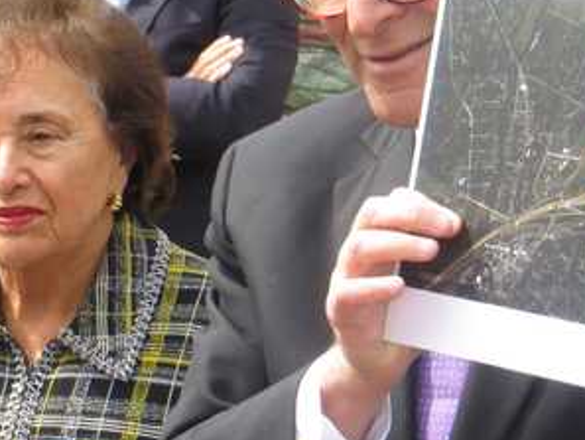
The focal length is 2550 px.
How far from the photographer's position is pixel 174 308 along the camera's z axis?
12.0 feet

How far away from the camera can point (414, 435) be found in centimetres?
252

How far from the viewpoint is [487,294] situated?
2.22 metres

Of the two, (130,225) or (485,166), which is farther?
(130,225)

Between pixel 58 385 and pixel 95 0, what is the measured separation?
22.9 inches

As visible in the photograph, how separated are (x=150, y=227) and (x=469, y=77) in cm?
154

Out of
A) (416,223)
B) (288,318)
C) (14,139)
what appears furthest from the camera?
(14,139)

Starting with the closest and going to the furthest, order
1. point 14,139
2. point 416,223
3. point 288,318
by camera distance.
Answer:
point 416,223 → point 288,318 → point 14,139

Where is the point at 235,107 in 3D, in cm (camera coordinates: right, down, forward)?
(-14, -28, 628)

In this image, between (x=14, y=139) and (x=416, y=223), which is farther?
(x=14, y=139)

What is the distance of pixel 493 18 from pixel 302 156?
51cm

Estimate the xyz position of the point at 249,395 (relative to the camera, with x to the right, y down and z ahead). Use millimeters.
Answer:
(-46, 184, 2676)

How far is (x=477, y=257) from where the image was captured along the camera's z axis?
223 cm

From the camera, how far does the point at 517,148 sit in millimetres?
2244

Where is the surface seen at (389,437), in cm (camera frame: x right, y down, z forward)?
(9, 21, 250)

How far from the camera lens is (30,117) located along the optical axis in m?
3.55

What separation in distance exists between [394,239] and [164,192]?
1.66 m

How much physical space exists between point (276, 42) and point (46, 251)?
9.95 feet

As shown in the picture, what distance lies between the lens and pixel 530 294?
2.21m

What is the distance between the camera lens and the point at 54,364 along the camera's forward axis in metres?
3.56

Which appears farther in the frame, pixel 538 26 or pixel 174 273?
pixel 174 273

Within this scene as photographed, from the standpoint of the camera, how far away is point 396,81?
244 centimetres

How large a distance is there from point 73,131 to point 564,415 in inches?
50.4
